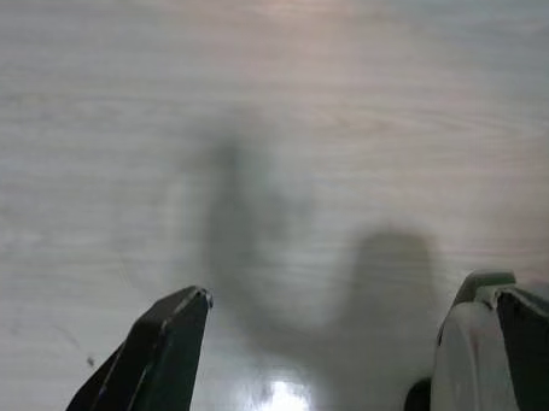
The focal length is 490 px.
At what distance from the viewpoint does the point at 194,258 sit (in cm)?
50.4

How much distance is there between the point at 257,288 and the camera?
0.497m

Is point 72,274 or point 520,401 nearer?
point 520,401

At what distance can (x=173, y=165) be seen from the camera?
0.525m

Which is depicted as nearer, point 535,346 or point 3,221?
point 535,346

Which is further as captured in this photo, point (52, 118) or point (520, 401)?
point (52, 118)

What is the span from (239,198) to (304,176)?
0.071 m

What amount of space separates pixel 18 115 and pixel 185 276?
0.245 metres

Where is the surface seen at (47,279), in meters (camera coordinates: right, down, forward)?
(-0.221, 0.073, 0.501)

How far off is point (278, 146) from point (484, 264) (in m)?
0.243

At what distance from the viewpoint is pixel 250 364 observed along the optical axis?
48.5 cm

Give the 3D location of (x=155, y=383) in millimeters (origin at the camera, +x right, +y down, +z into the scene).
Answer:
(-19, 28, 78)

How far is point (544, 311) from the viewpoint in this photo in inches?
3.34

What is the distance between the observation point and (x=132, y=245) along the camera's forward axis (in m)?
0.507

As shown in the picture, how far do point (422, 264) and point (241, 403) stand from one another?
0.225 m

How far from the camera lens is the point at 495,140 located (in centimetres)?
51.0

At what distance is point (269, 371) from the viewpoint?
48.3 cm

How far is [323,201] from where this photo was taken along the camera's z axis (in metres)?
0.509

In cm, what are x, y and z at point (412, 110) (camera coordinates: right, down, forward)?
(14.6, -10.1, 52.3)

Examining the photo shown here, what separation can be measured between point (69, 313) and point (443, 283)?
1.207 ft

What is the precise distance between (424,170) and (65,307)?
38.2 cm
